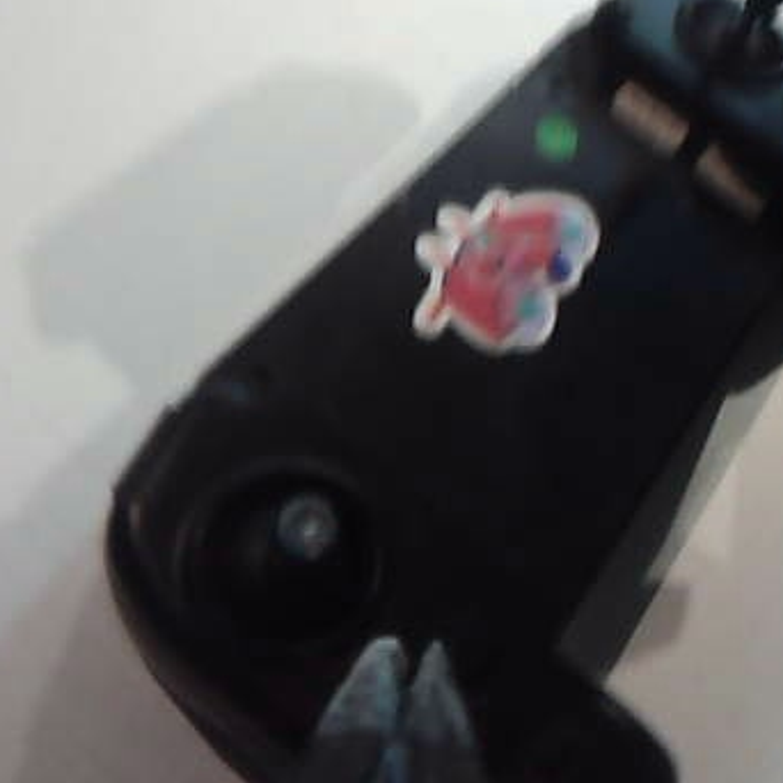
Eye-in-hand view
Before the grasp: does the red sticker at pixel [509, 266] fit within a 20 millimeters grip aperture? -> no
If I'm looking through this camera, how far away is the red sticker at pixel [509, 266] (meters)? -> 0.220 meters
